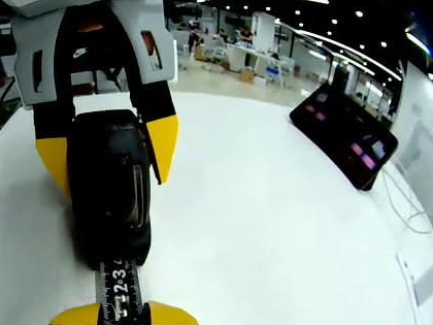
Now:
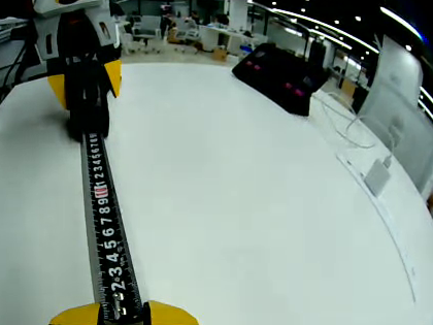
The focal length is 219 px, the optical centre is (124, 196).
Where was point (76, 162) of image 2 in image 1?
hidden
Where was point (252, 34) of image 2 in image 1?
[279, 56]
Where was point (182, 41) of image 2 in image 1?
[210, 59]
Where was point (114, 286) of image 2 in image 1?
moved
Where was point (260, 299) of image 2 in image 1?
out of view
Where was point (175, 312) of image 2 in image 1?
on the gripper
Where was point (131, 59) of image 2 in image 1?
hidden
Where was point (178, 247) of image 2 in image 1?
out of view
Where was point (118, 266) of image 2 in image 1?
moved
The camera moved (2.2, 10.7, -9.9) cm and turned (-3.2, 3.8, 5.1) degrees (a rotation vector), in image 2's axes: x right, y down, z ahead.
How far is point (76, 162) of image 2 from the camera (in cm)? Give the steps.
Match in image 1: hidden, so can't triangulate
Estimated depth ≈ 22.7 cm
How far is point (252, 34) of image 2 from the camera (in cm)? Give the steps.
Match in image 1: (279, 56)
Lens distortion: too large to triangulate
Estimated depth ≈ 308.1 cm
